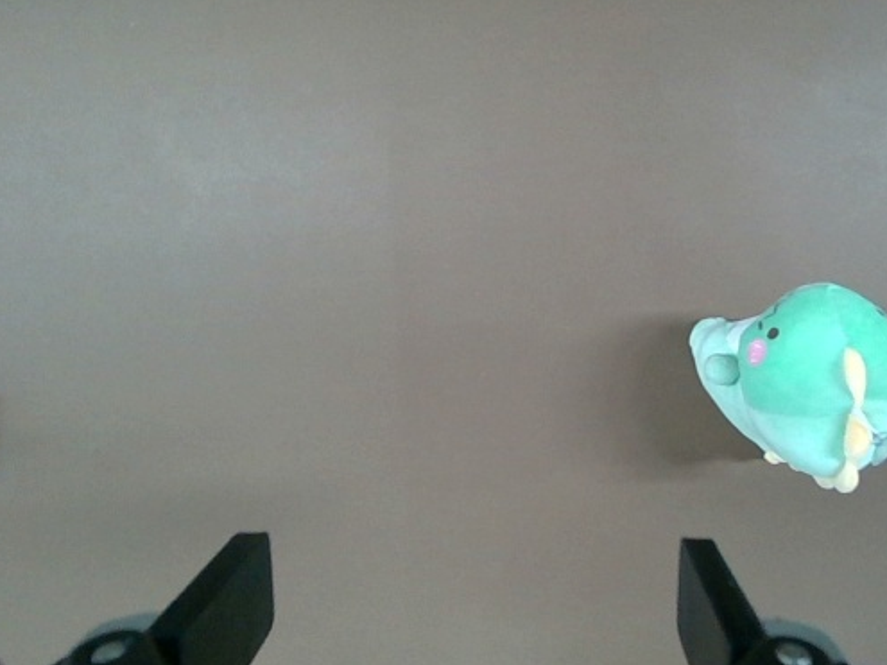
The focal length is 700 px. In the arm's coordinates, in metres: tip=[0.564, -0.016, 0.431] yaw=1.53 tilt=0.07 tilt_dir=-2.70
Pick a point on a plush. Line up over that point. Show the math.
Plush: at (812, 375)
Spot straight below the gripper: (527, 343)
Offset right in the picture ≈ 0.179 m
Offset up in the picture ≈ -0.001 m
Picture right, in the arm's axes = (cos(yaw), sin(yaw)) = (cos(1.53), sin(1.53)) = (0.041, 0.999)
Picture up, in the arm's axes = (-sin(yaw), cos(yaw)) = (-0.999, 0.041)
Move = offset right × picture right + offset up × picture up = 0.179 × (0.041, 0.999) + (-0.001) × (-0.999, 0.041) = (0.008, 0.179) m
New position = tip + move = (0.564, -0.016) + (0.008, 0.179) = (0.572, 0.163) m
Length of the move = √(0.008² + 0.179²) = 0.179 m
Lined up before moving (within 0.02 m)? 0.179 ≥ 0.02, so no
